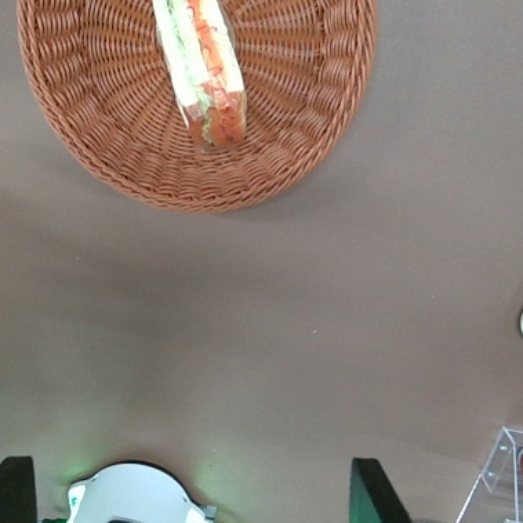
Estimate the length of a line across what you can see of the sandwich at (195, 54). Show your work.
True size ≈ 4.9 cm
Endpoints: (168, 62), (232, 45)
Apparent size = √((232 − 168)² + (62 − 45)²) = 66 px
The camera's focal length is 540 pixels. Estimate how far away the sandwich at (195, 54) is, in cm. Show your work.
Distance = focal length × true size / apparent size = 540 × 4.9 / 66 = 40.1 cm
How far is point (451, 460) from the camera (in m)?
0.669
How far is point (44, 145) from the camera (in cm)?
53.5
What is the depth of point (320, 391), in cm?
63.9
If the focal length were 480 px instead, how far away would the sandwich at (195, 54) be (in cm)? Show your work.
Distance = focal length × true size / apparent size = 480 × 4.9 / 66 = 35.6 cm
